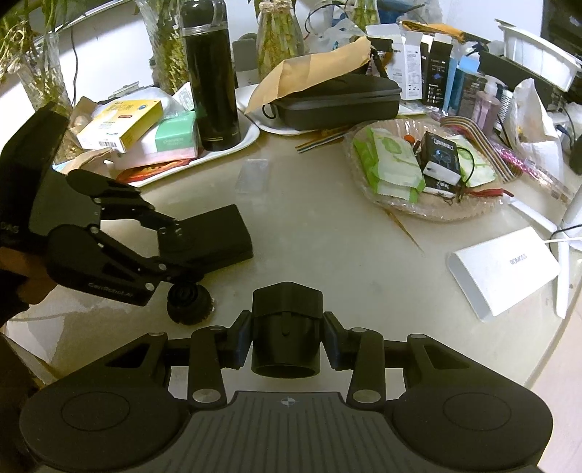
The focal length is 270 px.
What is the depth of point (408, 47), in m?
0.399
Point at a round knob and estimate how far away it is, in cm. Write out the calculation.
Pixel: (189, 304)
Edges: (190, 282), (190, 325)
Size in the image = 325 - 282 = 43 px
Actual size ~ 3.6 cm
Depth = focal length * actual size / size in the image = 270 * 3.6 / 43 = 22.6 cm
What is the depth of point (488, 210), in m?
0.270
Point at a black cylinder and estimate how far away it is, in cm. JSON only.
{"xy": [287, 333], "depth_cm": 11.3}
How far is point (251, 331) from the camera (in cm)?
11.9
